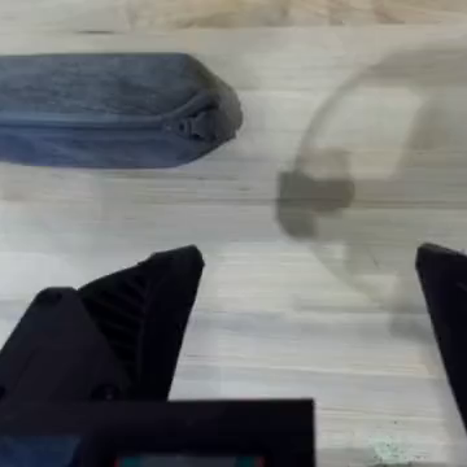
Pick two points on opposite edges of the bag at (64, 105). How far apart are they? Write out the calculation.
Actual span ~ 8.0 cm
Edges: (64, 53), (64, 166)
Span in the image = 166 - 53 = 113 px
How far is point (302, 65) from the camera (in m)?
0.357
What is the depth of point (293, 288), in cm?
39.6
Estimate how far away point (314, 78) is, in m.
0.358
